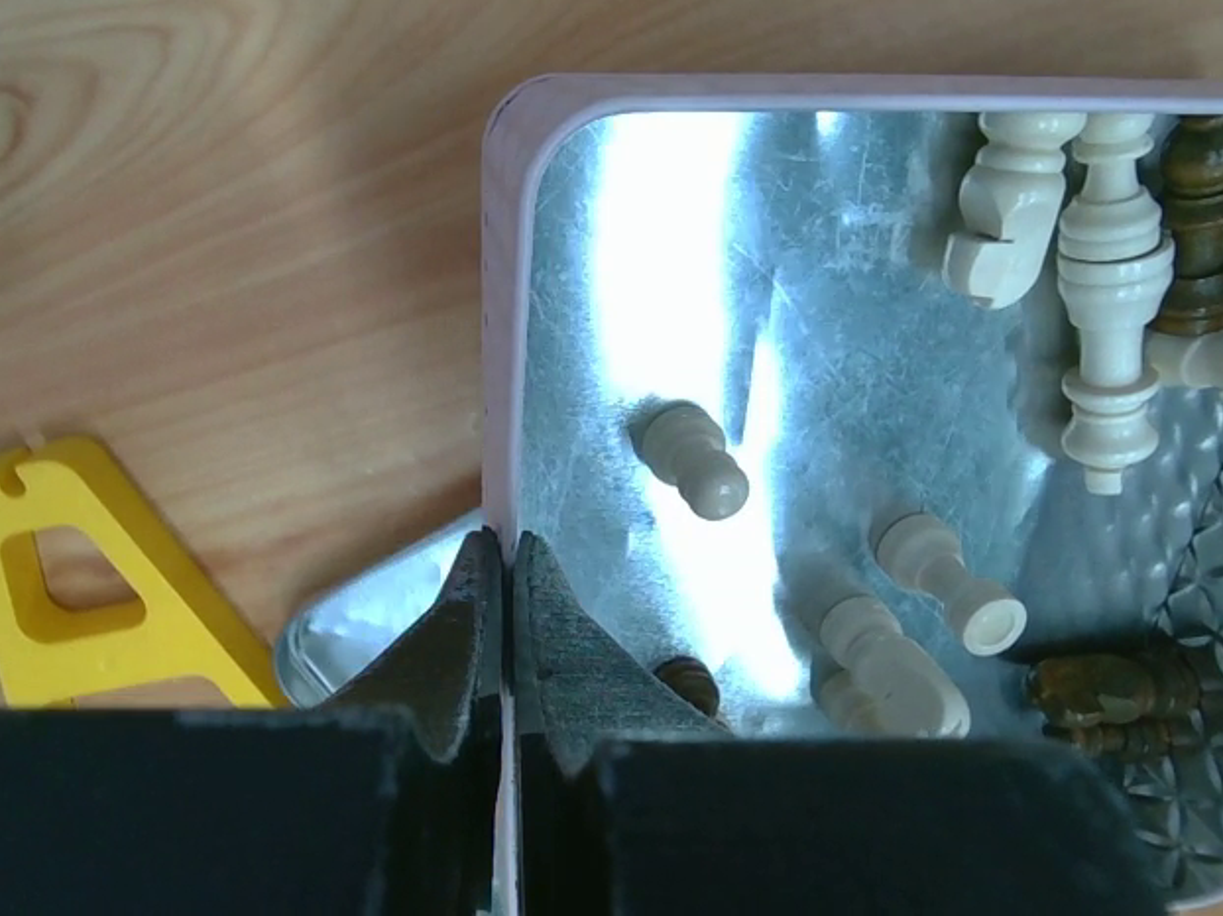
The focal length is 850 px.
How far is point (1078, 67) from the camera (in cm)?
18.4
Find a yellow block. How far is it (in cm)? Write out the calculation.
Position in the image: (164, 635)
Edges: (72, 438), (141, 684)
Span in pixels = √((141 − 72)² + (684 − 438)²) = 255 px
True span ≈ 7.1 cm
Distance = focal length × true span / span in pixels = 850 × 7.1 / 255 = 23.7 cm
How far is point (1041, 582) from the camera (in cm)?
20.7
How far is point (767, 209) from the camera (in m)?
0.16
